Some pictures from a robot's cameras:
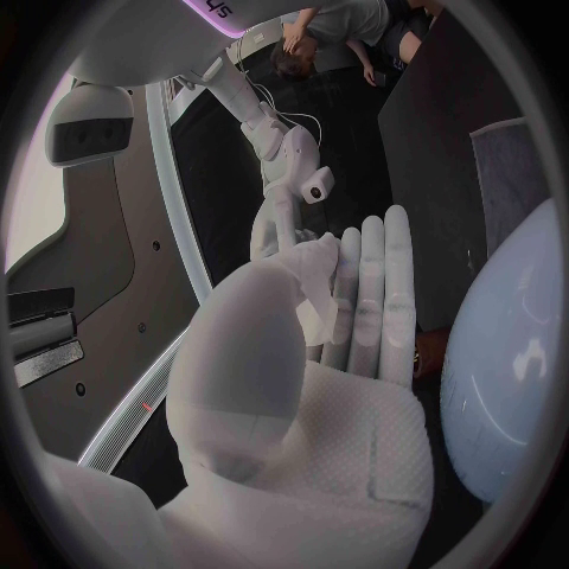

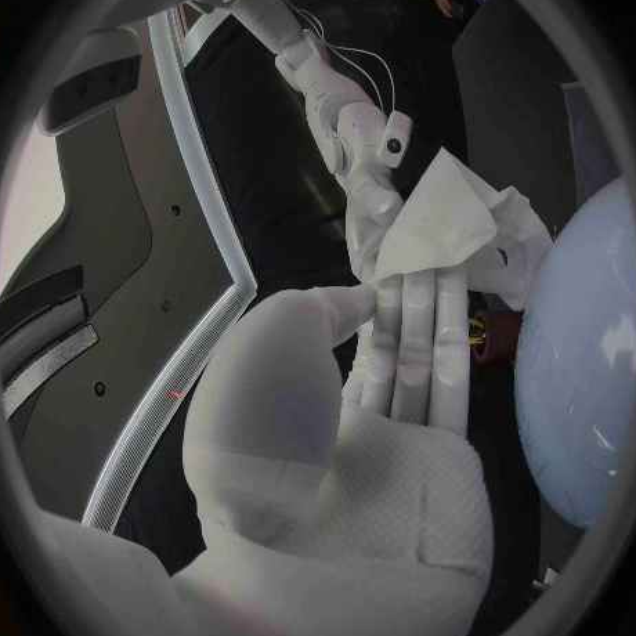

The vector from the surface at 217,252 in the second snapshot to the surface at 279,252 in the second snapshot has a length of 0.576 metres.
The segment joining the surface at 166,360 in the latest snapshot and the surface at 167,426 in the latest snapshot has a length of 0.419 metres.
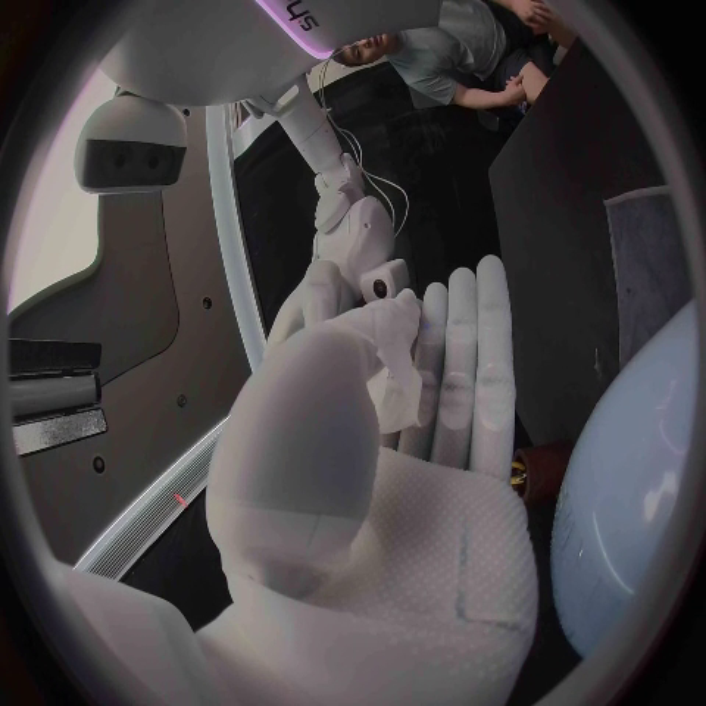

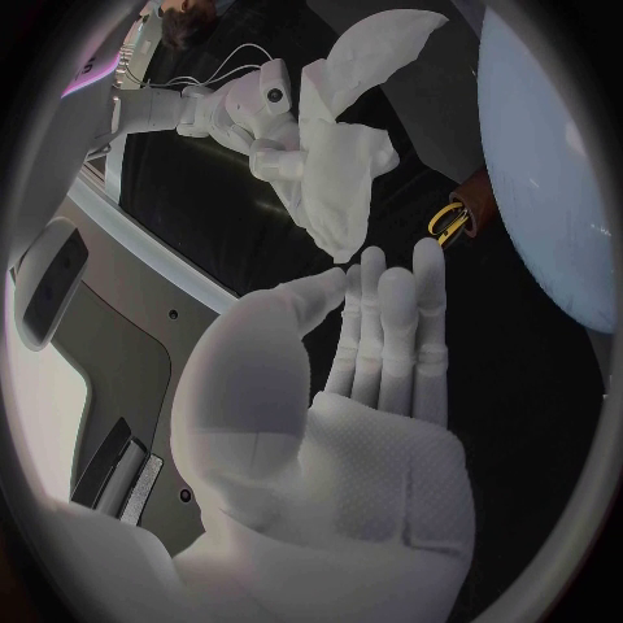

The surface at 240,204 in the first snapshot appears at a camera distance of 1.212 metres.
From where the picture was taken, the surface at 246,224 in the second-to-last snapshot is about 1.401 metres away.
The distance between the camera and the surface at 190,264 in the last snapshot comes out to 1.412 metres.
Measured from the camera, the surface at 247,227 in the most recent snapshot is 1.189 metres away.
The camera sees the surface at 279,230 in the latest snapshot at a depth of 1.201 metres.
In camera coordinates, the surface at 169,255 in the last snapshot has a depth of 1.291 metres.
